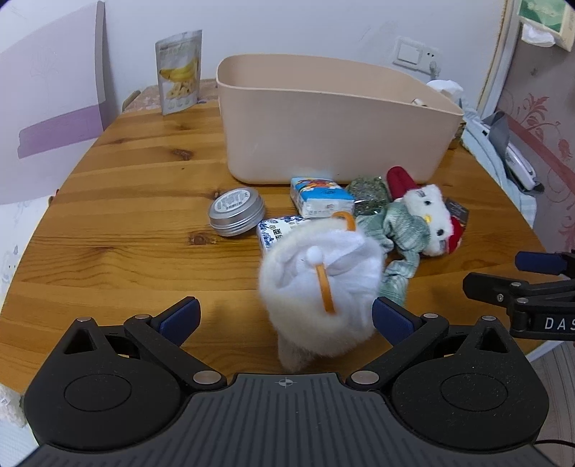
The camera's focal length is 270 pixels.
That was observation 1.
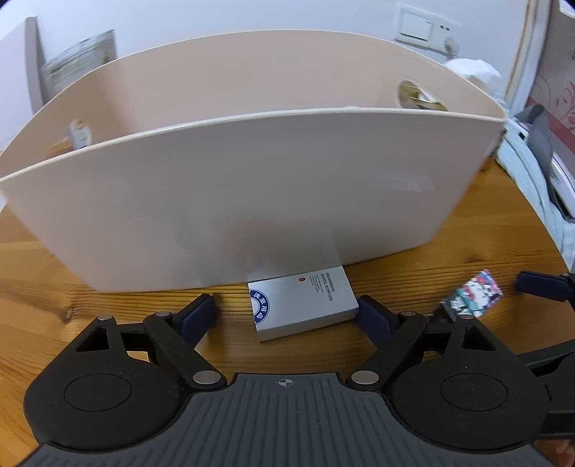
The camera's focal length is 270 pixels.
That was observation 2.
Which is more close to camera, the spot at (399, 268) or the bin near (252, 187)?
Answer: The bin near (252, 187) is nearer the lens.
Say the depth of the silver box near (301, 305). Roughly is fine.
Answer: It's about 15 cm away.
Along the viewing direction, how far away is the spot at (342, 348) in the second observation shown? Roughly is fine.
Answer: About 14 cm from the camera.
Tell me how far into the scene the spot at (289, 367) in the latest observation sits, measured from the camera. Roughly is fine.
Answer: Roughly 14 cm from the viewpoint.
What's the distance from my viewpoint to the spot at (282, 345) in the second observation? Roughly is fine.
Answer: Maybe 14 cm.
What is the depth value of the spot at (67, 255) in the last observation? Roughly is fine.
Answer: About 11 cm from the camera.
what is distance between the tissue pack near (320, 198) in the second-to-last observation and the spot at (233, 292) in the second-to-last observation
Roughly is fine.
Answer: Close to 11 cm.
